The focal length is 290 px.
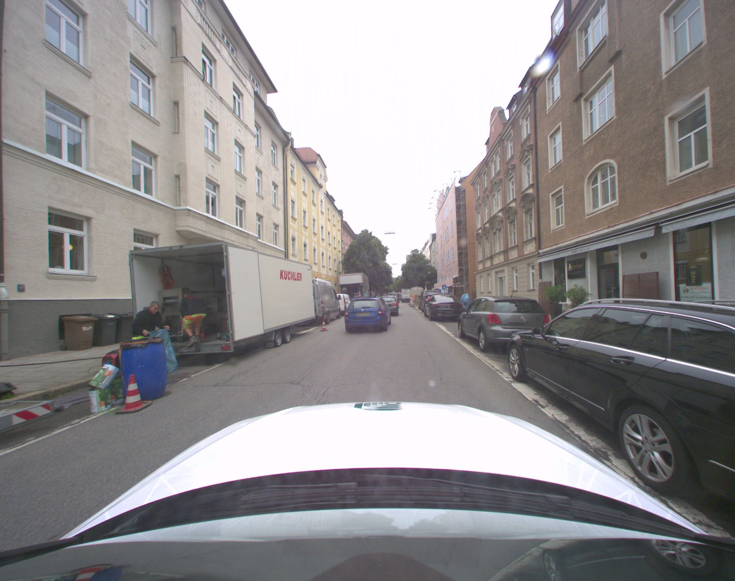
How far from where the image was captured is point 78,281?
32.3 ft

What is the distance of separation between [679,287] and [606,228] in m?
3.68

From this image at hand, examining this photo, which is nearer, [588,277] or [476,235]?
[588,277]

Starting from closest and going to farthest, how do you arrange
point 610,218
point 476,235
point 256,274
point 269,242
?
point 256,274 < point 610,218 < point 269,242 < point 476,235

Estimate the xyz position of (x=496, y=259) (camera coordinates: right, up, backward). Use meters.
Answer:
(11.54, 2.68, -25.39)

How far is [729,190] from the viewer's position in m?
7.21

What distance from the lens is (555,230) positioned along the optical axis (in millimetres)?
15864

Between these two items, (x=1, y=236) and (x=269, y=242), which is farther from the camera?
(x=269, y=242)

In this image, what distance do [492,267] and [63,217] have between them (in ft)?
89.4

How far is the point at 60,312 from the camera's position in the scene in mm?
9237

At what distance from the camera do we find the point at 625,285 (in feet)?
35.8

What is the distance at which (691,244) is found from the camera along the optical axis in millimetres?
9991

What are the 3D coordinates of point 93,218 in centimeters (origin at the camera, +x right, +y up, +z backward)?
(-970, 251, -1045)

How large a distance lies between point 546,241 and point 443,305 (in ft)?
24.5

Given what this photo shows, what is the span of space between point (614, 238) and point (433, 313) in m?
8.35

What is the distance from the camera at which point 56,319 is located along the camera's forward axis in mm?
9111

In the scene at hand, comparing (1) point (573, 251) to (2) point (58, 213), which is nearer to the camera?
(2) point (58, 213)

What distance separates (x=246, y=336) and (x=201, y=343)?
961 millimetres

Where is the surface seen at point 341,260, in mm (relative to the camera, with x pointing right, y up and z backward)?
(-4702, 5546, -53420)

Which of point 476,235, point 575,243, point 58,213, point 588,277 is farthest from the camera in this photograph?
point 476,235

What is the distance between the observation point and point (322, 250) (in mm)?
40066

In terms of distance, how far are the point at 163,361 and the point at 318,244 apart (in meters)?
34.3

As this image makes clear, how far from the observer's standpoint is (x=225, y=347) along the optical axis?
264 inches
